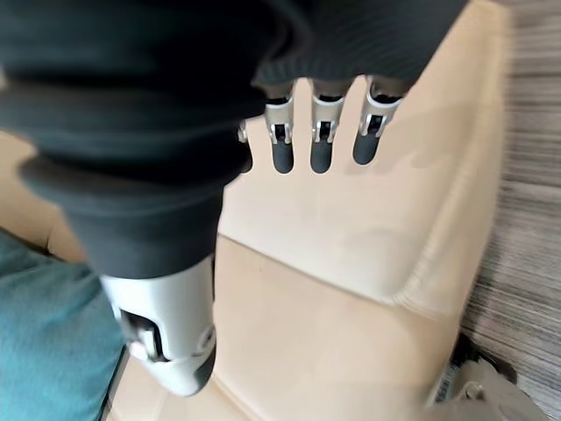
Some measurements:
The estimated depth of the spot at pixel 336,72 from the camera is 79 millimeters.
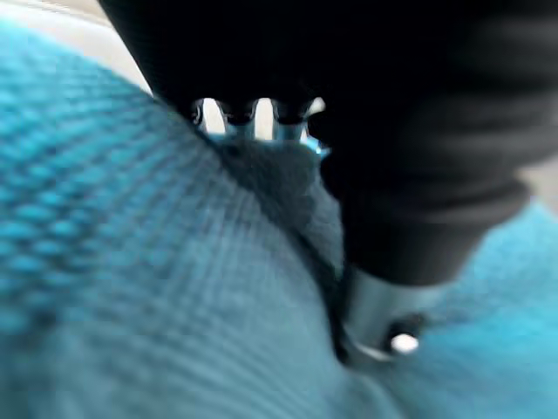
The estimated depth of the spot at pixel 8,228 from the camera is 35 millimeters.
